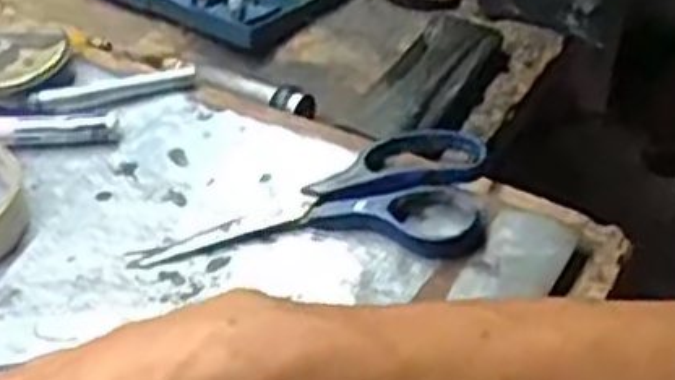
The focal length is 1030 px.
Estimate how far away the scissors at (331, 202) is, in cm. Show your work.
Edges: (129, 255), (481, 245)
True size parallel to the image plane ≈ 17.5 cm
Size in the image = sqrt((481 - 129)^2 + (255 - 245)^2) = 352 px
Distance from the camera = focal length * true size / size in the image = 1030 * 17.5 / 352 = 51.2 cm
